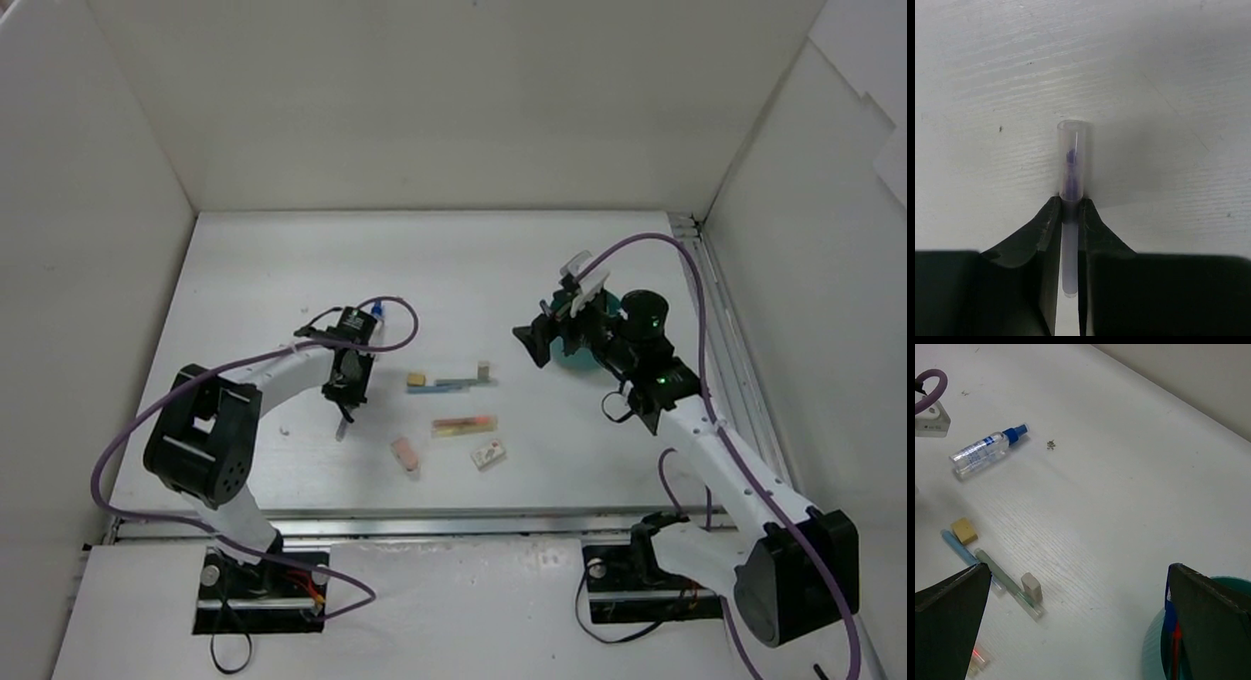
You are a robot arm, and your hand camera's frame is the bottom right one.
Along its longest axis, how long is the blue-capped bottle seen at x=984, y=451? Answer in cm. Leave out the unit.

13.2

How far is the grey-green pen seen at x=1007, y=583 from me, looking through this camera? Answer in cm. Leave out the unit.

36.9

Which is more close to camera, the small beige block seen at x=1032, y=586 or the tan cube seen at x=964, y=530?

small beige block

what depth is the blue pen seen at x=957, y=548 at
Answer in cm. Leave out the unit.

38.8

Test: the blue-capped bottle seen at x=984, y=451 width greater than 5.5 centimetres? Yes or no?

No.

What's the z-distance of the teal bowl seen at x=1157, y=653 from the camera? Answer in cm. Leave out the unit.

26.4

